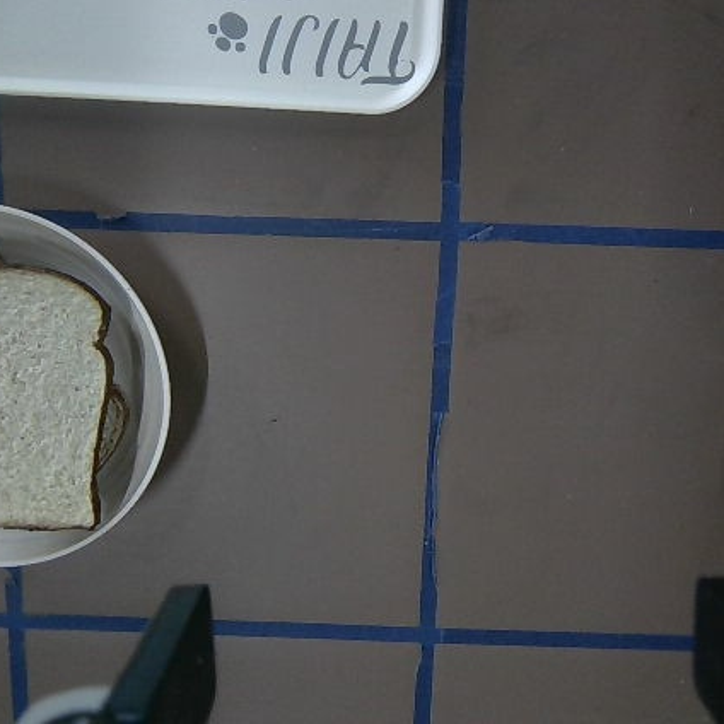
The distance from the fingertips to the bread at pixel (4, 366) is 12.6 in.
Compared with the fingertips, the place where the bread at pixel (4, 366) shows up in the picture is higher.
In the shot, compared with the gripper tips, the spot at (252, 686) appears lower.
